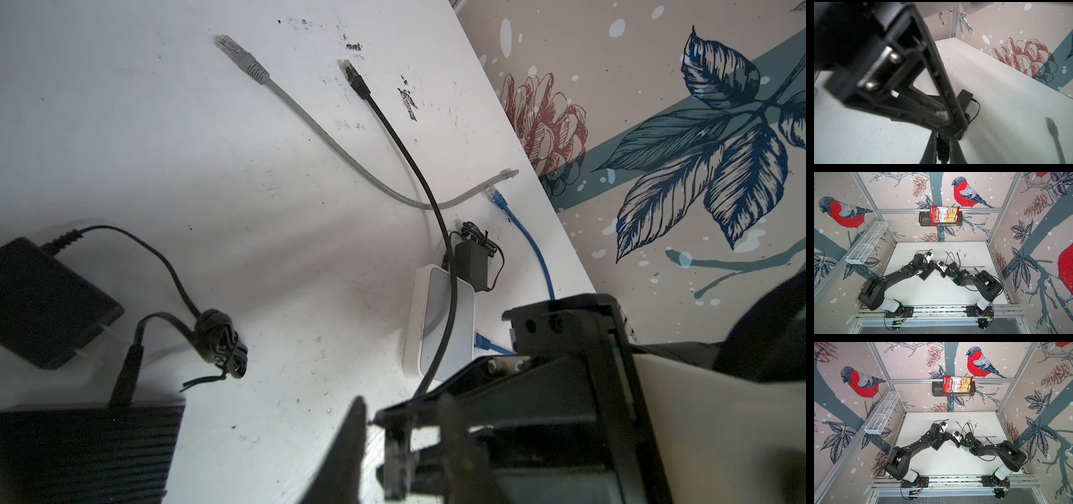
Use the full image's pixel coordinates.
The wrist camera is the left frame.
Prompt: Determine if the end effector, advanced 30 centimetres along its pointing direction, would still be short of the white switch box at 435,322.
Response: No.

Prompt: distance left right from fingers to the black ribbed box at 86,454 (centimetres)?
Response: Probably 13.6 centimetres left.

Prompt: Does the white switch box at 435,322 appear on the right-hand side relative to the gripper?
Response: Yes.

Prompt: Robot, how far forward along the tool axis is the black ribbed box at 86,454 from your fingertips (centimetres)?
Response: 1.2 centimetres forward.

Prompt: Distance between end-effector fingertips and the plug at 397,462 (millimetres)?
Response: Roughly 15 millimetres.

